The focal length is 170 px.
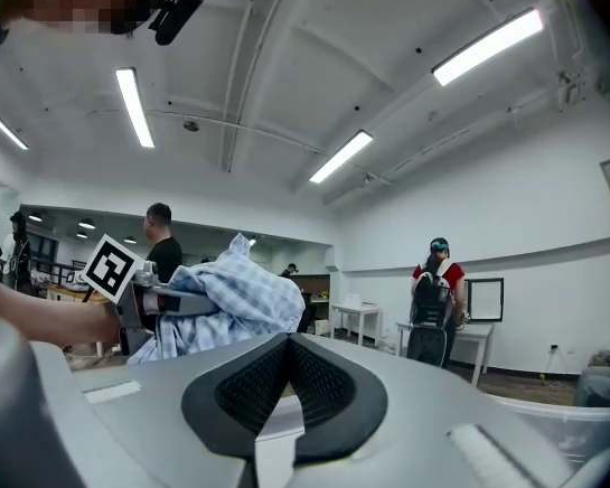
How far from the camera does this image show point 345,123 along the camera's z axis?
2.165 metres

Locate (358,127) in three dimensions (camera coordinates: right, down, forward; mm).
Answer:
(743, -1568, 1991)

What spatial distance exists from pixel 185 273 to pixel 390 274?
10.691ft

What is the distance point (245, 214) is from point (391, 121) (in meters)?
2.899

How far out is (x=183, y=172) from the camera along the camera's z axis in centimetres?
268.6

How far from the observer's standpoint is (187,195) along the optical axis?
2.701m

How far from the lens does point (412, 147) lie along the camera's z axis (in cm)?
215.1

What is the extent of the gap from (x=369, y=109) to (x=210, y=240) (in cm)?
514.9

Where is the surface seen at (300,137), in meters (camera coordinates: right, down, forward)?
(-0.049, -1.715, 2.461)

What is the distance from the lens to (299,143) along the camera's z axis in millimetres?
2062

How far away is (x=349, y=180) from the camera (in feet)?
11.118

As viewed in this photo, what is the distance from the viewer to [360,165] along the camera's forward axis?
2.874 metres

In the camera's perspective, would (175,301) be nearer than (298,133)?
Yes

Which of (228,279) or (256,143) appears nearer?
(228,279)

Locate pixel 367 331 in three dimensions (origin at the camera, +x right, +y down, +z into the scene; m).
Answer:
(1.278, 1.745, 3.080)

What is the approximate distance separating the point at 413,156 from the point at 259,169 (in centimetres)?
279.6

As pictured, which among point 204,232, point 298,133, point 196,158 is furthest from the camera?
point 204,232

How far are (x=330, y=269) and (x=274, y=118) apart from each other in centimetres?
338.1

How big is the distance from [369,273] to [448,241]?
1618mm

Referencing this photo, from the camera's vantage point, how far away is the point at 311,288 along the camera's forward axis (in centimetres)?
486.9

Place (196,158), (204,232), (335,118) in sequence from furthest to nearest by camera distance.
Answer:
(204,232) → (196,158) → (335,118)

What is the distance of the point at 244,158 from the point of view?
110.07 inches

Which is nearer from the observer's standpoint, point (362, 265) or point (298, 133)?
point (298, 133)
